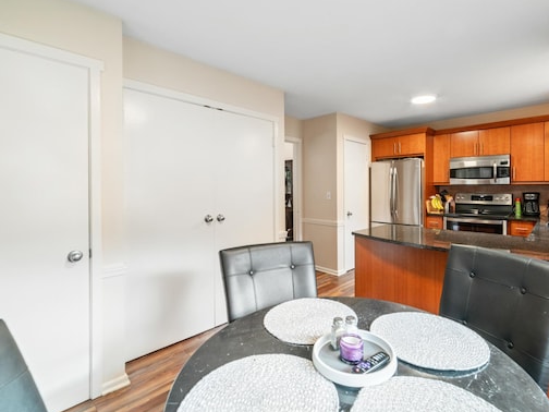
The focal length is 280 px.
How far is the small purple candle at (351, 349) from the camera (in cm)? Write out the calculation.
Edge pixels: (352, 334), (352, 364)
Real size parallel to the image plane ≈ 9.1 cm
Size in pixels = 364 - 334 = 30 px
Distance = focal length × real size / size in pixels = 280 × 9.1 / 30 = 84.9 cm
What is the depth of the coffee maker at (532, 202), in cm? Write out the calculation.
Edge pixels: (531, 191), (531, 216)
Real size parallel to the image plane ≈ 33.6 cm
Size in pixels = 216 - 191 = 25 px
Distance = focal length × real size / size in pixels = 280 × 33.6 / 25 = 376.3 cm
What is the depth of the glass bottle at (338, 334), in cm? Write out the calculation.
Edge pixels: (339, 316), (336, 350)
Real size parallel to the image plane ≈ 11.1 cm
Size in pixels = √((339 - 336)² + (350 - 316)²) = 34 px
Distance = focal length × real size / size in pixels = 280 × 11.1 / 34 = 91.4 cm
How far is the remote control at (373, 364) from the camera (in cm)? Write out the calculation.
Edge pixels: (355, 373), (388, 354)
Real size parallel to the image plane ≈ 11.1 cm
Size in pixels = √((388 - 355)² + (373 - 354)²) = 38 px
Distance = focal length × real size / size in pixels = 280 × 11.1 / 38 = 81.8 cm
